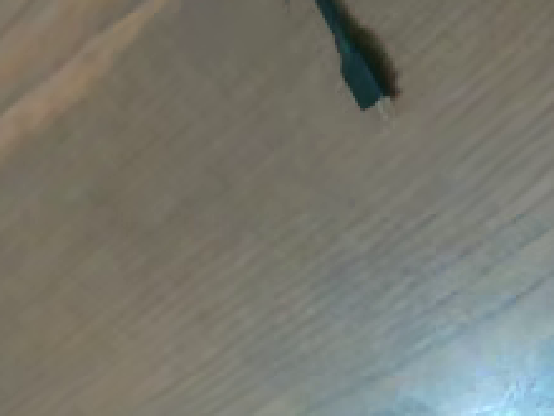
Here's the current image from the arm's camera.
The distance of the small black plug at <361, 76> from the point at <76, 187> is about 13.6 cm.
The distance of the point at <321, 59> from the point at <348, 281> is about 8.5 cm.
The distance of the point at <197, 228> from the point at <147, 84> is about 6.3 cm.
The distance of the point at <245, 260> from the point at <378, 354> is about 6.4 cm.
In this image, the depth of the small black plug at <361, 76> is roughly 30.2 cm.
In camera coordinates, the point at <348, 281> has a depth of 31.7 cm.
